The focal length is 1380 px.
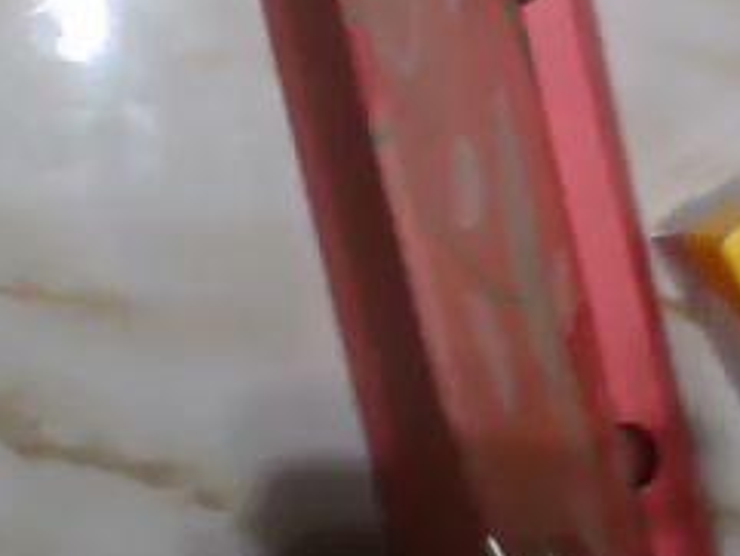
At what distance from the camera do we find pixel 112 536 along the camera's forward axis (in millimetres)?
440

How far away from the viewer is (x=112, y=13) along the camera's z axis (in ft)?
1.413

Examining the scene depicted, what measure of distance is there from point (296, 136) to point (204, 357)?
7.6 centimetres

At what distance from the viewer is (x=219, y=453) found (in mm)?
443

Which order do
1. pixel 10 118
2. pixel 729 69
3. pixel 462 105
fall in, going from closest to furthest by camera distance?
pixel 462 105, pixel 10 118, pixel 729 69

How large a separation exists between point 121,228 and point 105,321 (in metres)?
0.030

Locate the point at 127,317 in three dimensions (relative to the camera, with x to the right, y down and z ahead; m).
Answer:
(-0.077, 0.013, 0.437)

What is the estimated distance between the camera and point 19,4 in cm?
42.6

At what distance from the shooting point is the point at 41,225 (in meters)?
0.431

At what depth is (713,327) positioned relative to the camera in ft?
1.533

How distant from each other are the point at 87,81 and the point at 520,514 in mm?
225

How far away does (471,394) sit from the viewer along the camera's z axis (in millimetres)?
257

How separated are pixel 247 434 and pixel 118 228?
0.078 meters

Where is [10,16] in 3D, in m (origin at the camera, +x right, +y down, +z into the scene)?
(-0.112, -0.081, 0.426)

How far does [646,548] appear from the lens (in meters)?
0.432

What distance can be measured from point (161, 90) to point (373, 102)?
8.09 inches

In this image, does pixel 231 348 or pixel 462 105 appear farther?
pixel 231 348

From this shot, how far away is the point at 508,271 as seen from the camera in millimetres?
318

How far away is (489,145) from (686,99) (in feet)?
0.500

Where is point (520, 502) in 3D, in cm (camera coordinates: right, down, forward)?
(2.9, 4.4, 27.5)

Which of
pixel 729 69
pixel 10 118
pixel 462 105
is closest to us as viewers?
pixel 462 105

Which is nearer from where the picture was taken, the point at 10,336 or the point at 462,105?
the point at 462,105

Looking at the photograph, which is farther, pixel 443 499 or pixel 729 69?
pixel 729 69
